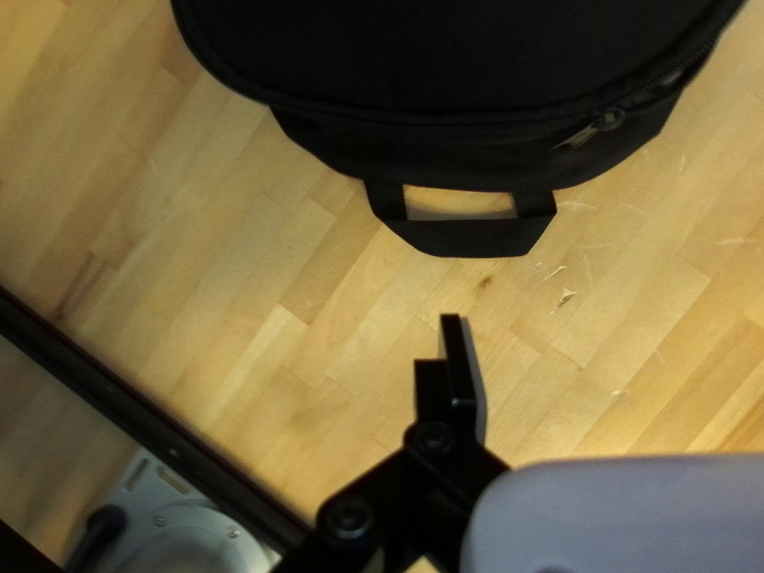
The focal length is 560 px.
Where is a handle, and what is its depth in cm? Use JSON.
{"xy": [465, 240], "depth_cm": 37.4}
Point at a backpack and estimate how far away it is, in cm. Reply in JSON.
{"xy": [448, 64], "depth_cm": 25.2}
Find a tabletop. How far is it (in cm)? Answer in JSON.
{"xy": [236, 266], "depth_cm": 39.8}
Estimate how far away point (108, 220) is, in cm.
40.8
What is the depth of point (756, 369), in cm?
35.7
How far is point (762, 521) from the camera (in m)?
0.07
